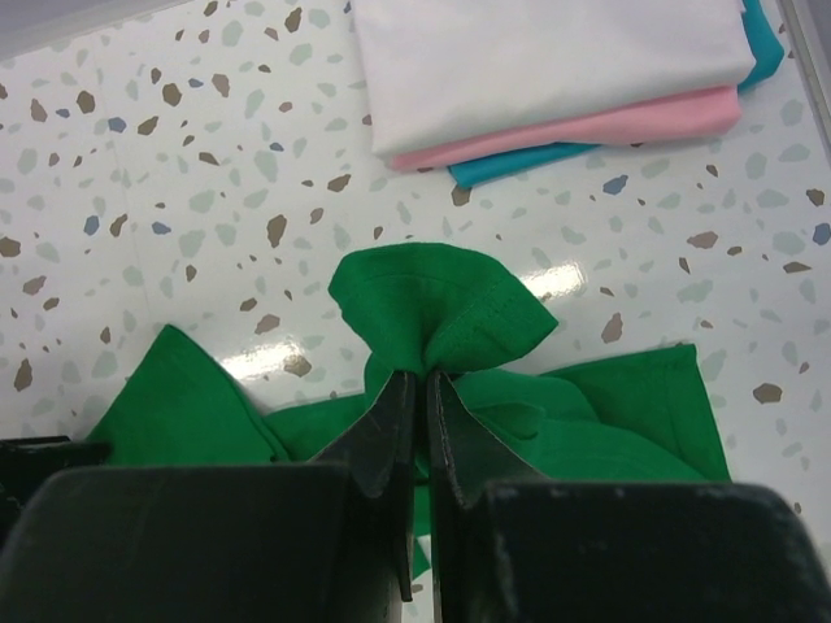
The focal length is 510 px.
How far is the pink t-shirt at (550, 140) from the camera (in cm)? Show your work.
Physical size: about 23.0 cm
Edges: (393, 169), (740, 106)
Size in the image = sqrt((740 - 393)^2 + (169 - 106)^2) = 353 px
Distance = focal length * physical size / size in the image = 510 * 23.0 / 353 = 33.2 cm
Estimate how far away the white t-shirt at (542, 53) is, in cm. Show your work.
Physical size: about 23.1 cm
Edges: (367, 78), (742, 25)
Size in the image = sqrt((742 - 367)^2 + (78 - 25)^2) = 379 px
Distance = focal length * physical size / size in the image = 510 * 23.1 / 379 = 31.1 cm
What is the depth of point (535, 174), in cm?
37.0
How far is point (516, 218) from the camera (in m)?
0.370
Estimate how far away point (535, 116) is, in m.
0.317
